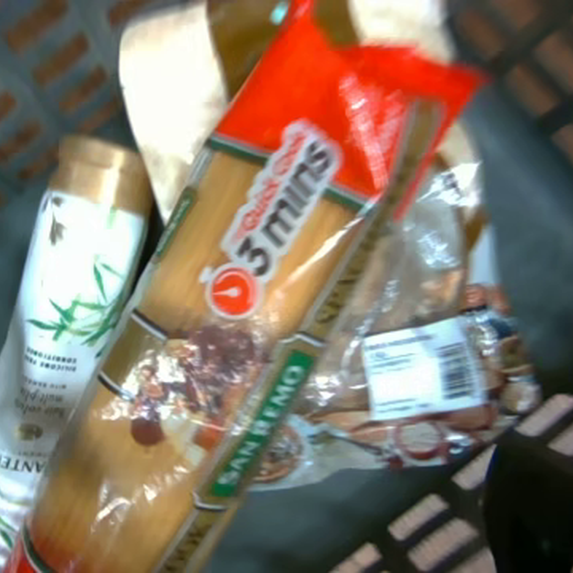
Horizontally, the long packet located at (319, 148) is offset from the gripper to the right.
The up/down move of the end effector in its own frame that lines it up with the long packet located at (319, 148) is 1.4 in up.
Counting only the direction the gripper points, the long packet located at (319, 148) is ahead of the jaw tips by 4.5 in.
